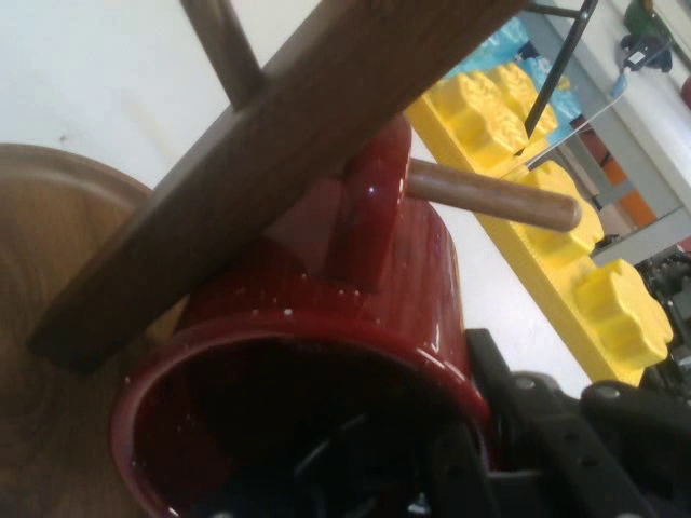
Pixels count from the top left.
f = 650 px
Operator: Which is closer to where the photo was taken from, pixel (578, 99) or pixel (600, 27)?
Robot: pixel (578, 99)
Operator: Is it pixel (301, 330) or pixel (135, 98) that's closer to the camera?
Robot: pixel (301, 330)
Operator: Pixel (5, 122) is it farther from camera than pixel (523, 122)? Reply YES or NO.
Robot: NO
